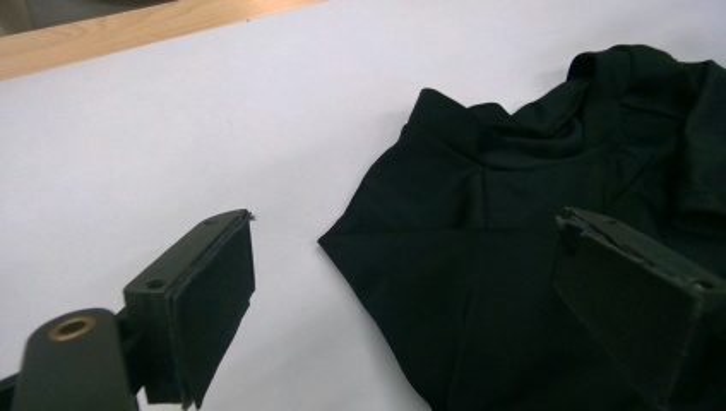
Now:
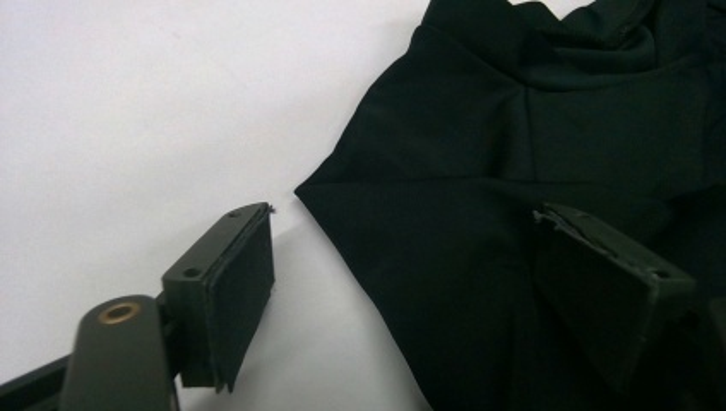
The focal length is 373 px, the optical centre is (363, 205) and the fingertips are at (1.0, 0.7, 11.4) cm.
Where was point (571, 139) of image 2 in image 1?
[513, 206]
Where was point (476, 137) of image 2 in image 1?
[446, 204]
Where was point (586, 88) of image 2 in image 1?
[527, 168]
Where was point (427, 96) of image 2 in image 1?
[411, 175]
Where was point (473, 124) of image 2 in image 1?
[444, 194]
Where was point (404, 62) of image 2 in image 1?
[396, 149]
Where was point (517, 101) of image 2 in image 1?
[477, 178]
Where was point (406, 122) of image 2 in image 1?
[396, 193]
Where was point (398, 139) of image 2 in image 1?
[390, 205]
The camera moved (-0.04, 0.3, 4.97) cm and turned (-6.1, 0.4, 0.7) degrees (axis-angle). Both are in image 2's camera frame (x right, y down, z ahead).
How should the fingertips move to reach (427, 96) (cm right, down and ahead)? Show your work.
Match in image 1: (411, 175)
Lens distortion: small
With the camera's turn undone = (411, 175) rotated by (6.1, -0.4, -0.7) degrees = (408, 134)
Shift in y = 134 − 96 = 38 px
Pixels from centre = 134 − 205 = -71 px
Depth = (focal length × move down − pixels from centre × move ahead) / shift = (373 × 0.3 − (-71) × 4.97) / 38 = (111.9 − (-352.87)) / 38 = 464.77 / 38 = 12.2 cm
Right of the camera = (x − centre x) × depth / focal length = (427 − 363) × 12.2 / 373 = 2.1 cm
Down from the camera = (y − centre y) × depth / focal length = (96 − 205) × 12.2 / 373 = -3.6 cm
Offset = (right, down, depth) − fingertips = (2.1, -3.6, 12.2) − (1.0, 0.7, 11.4) = (1.1, -4.3, 0.8) cm
Between the fingers? no
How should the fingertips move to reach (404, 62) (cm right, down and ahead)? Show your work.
Match in image 1: (396, 149)
Lens distortion: small
With the camera's turn undone = (396, 149) rotated by (6.1, -0.4, -0.7) degrees = (393, 107)
Shift in y = 107 − 62 = 45 px
Pixels from centre = 107 − 205 = -98 px
Depth = (focal length × move down − pixels from centre × move ahead) / shift = (373 × 0.3 − (-98) × 4.97) / 45 = (111.9 − (-487.06)) / 45 = 598.96 / 45 = 13.3 cm
Right of the camera = (x − centre x) × depth / focal length = (404 − 363) × 13.3 / 373 = 1.5 cm
Down from the camera = (y − centre y) × depth / focal length = (62 − 205) × 13.3 / 373 = -5.1 cm
Offset = (right, down, depth) − fingertips = (1.5, -5.1, 13.3) − (1.0, 0.7, 11.4) = (0.5, -5.8, 1.9) cm
Between the fingers? no
